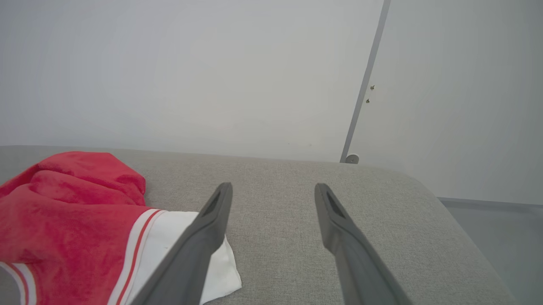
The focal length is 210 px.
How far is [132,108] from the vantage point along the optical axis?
22.30 inches

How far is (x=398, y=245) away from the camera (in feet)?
0.941

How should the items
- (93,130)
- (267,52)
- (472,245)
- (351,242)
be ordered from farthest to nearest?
1. (93,130)
2. (267,52)
3. (472,245)
4. (351,242)

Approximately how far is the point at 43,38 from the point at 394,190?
2.848 ft

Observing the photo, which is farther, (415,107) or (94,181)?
(415,107)

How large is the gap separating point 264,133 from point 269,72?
16.8 cm

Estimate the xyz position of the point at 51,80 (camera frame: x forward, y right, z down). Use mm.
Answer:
(527, -585, -191)

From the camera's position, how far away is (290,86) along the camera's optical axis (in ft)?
1.731

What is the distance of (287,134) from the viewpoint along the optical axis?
599 millimetres

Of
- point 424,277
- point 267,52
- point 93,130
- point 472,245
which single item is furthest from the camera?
point 93,130

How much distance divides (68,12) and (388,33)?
0.753 m

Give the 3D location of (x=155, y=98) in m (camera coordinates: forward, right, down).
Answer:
(0.551, -0.307, -0.142)

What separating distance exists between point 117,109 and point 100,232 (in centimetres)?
47.1

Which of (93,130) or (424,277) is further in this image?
(93,130)

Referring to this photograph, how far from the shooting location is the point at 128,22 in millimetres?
458

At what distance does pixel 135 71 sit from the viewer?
0.516 meters

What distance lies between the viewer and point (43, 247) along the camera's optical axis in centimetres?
20.2

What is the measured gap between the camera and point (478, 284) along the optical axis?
0.249 m

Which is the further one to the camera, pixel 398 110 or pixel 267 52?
pixel 398 110

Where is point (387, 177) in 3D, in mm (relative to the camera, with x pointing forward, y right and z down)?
(432, 241, 53)

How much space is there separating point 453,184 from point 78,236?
1032 mm

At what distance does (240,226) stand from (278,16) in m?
0.432

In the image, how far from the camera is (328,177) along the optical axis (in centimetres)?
40.9
